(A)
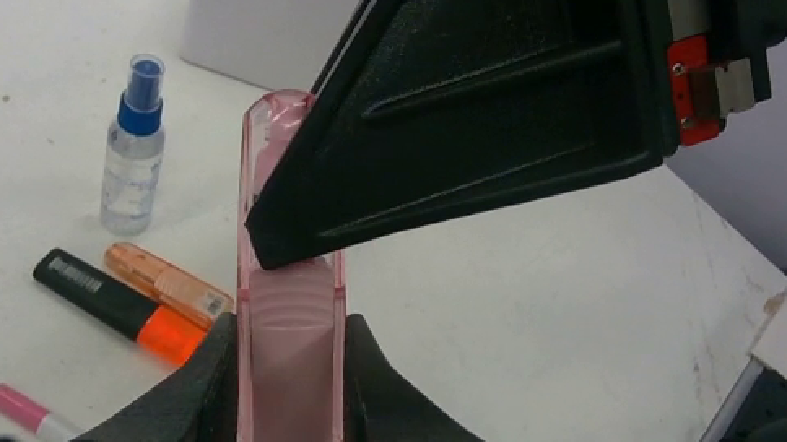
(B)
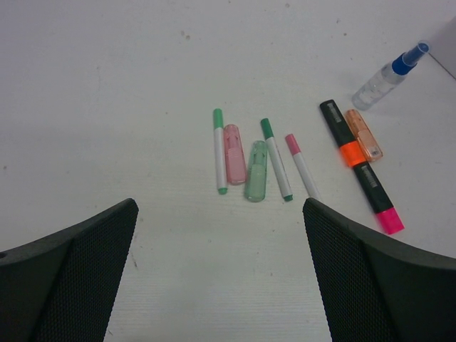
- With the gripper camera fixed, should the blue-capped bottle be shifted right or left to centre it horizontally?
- Left.
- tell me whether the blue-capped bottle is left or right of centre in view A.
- Left.
